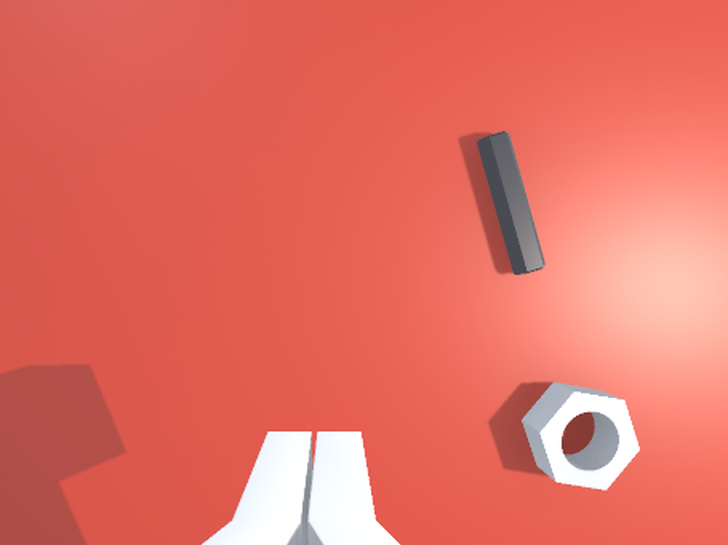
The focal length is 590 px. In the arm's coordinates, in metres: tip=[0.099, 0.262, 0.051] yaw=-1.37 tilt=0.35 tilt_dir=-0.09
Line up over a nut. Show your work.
Nut: pixel (604, 441)
Where the gripper would land: (309, 400)
Error right in the picture ≈ 0.085 m
Error up in the picture ≈ -0.013 m
Picture right, in the arm's axes = (cos(yaw), sin(yaw)) = (cos(-1.37), sin(-1.37)) = (0.199, -0.980)
Picture up, in the arm's axes = (-sin(yaw), cos(yaw)) = (0.980, 0.199)
Move = error right × picture right + error up × picture up = 0.085 × (0.199, -0.980) + (-0.013) × (0.980, 0.199) = (0.004, -0.086) m
Goal = tip + move = (0.099, 0.262) + (0.004, -0.086) = (0.103, 0.176) m
Length of the move = √(0.004² + (-0.086)²) = 0.086 m
Lined up to begin with (within 0.02 m)? 0.086 ≥ 0.02, so no
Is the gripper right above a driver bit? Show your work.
Driver bit: pixel (511, 203)
Where the gripper would land: (309, 400)
Error right in the picture ≈ 0.056 m
Error up in the picture ≈ 0.055 m
Picture right, in the arm's axes = (cos(yaw), sin(yaw)) = (cos(-1.37), sin(-1.37)) = (0.199, -0.980)
Picture up, in the arm's axes = (-sin(yaw), cos(yaw)) = (0.980, 0.199)
Move = error right × picture right + error up × picture up = 0.056 × (0.199, -0.980) + 0.055 × (0.980, 0.199) = (0.065, -0.044) m
Goal = tip + move = (0.099, 0.262) + (0.065, -0.044) = (0.164, 0.218) m
Length of the move = √(0.065² + (-0.044)²) = 0.078 m
Lined up (within 0.02 m)? 0.078 ≥ 0.02, so no
